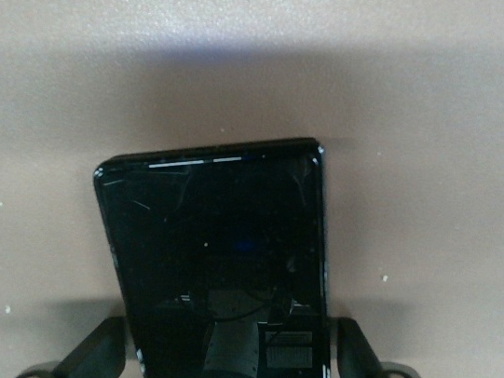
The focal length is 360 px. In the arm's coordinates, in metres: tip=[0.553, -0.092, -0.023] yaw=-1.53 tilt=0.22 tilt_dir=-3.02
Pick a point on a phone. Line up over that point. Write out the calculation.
Phone: at (224, 278)
Going straight down, the gripper lands at: (234, 327)
Gap right in the picture: about -0.001 m
Gap up in the picture: about 0.045 m
Picture right, in the arm's axes = (cos(yaw), sin(yaw)) = (cos(-1.53), sin(-1.53)) = (0.041, -0.999)
Picture up, in the arm's axes = (-sin(yaw), cos(yaw)) = (0.999, 0.041)
Move = gap right * picture right + gap up * picture up = -0.001 * (0.041, -0.999) + 0.045 * (0.999, 0.041) = (0.045, 0.003) m
Goal = tip + move = (0.553, -0.092) + (0.045, 0.003) = (0.598, -0.089) m
Length of the move = sqrt(0.045^2 + 0.003^2) = 0.045 m
Lined up before the move (within 0.02 m)? 0.045 >= 0.02, so no
